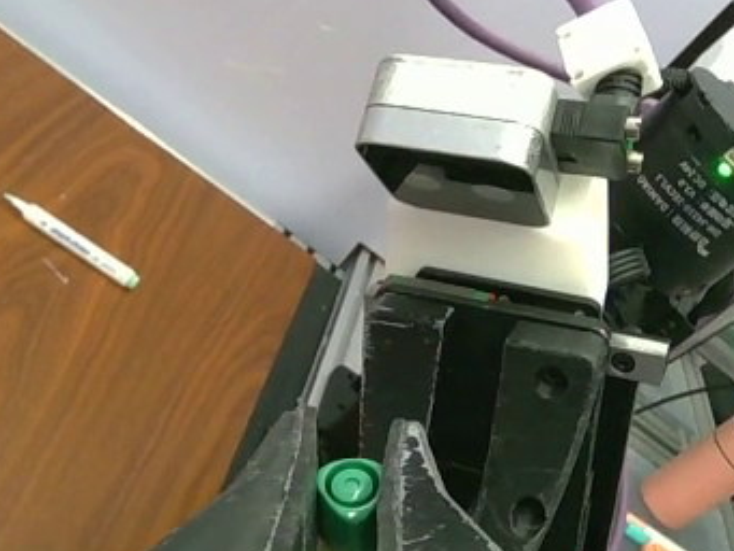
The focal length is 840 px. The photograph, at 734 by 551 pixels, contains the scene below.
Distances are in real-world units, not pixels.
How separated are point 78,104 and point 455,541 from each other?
29.17 inches

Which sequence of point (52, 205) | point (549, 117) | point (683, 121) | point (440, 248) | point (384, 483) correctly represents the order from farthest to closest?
point (52, 205) → point (683, 121) → point (440, 248) → point (549, 117) → point (384, 483)

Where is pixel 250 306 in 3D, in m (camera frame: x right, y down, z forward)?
(-0.098, 0.027, 0.719)

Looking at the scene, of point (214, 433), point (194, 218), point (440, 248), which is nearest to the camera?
point (440, 248)

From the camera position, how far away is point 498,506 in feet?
0.650

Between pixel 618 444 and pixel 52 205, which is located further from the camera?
pixel 52 205

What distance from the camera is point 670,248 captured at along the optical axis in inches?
10.24

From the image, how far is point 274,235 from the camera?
81.4 cm

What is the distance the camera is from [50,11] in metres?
0.815

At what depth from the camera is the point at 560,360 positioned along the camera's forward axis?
19.2 cm

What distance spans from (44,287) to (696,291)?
0.460 meters

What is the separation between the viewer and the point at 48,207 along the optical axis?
64.6cm

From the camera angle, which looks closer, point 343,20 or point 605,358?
point 605,358

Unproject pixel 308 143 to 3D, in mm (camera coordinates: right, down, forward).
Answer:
(-56, -130, 833)

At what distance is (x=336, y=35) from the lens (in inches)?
30.45

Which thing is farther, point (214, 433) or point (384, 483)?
point (214, 433)

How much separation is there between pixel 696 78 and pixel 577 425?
0.402 feet

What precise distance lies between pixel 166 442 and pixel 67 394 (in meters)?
0.072

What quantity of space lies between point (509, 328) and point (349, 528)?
99 mm

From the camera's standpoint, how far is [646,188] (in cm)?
25.7

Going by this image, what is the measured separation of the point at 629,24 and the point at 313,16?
61.6cm

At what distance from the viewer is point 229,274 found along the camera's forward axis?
73.2 cm

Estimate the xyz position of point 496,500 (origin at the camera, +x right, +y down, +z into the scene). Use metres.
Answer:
(0.031, 0.054, 0.199)
